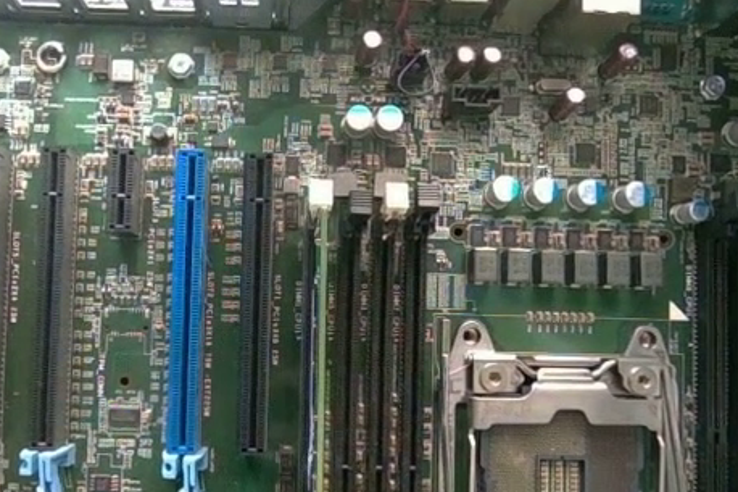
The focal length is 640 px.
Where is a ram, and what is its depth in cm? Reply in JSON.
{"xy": [323, 379], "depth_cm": 19.3}
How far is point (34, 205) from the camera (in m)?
0.200
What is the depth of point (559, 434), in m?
0.197
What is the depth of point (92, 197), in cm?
20.1
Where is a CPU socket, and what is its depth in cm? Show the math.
Position in the image: (564, 473)
Edges: (437, 483), (687, 491)
Span in pixels = sqrt((687 - 437)^2 + (491 - 483)^2) = 250 px
Actual span: about 7.8 cm
Depth = focal length * actual span / span in pixels = 640 * 7.8 / 250 = 20.0 cm
